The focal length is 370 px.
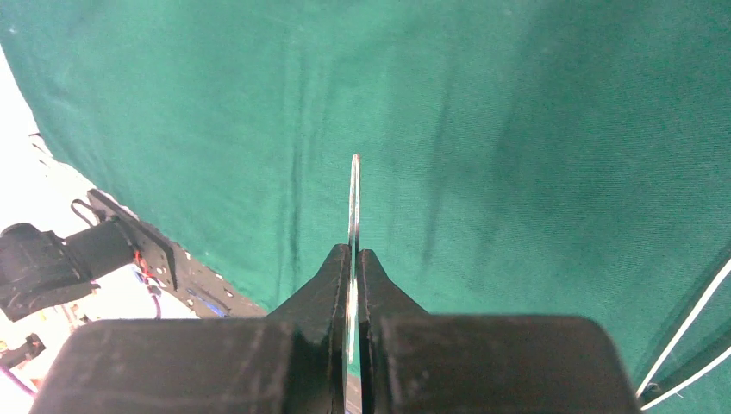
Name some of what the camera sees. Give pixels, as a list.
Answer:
- slim steel instrument (353, 194)

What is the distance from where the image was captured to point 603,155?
0.446 feet

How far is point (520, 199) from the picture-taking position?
16.2 cm

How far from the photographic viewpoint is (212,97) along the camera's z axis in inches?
10.39

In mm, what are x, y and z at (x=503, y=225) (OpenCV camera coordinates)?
(66, 6, 171)

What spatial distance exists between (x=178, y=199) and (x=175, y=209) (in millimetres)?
18

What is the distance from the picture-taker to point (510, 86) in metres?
0.145

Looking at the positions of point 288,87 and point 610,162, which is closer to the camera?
point 610,162

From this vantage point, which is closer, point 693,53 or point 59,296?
point 693,53

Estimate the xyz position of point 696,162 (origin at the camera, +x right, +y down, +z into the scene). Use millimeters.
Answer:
(110, -16, 121)

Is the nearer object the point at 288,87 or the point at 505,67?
the point at 505,67

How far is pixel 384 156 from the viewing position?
195mm

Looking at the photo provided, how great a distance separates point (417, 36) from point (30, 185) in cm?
76.2

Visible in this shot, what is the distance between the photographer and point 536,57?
136mm

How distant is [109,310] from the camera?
2.568ft

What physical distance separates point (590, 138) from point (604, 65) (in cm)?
2.5

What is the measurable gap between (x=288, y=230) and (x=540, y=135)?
18.2cm

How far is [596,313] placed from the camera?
16.1 cm
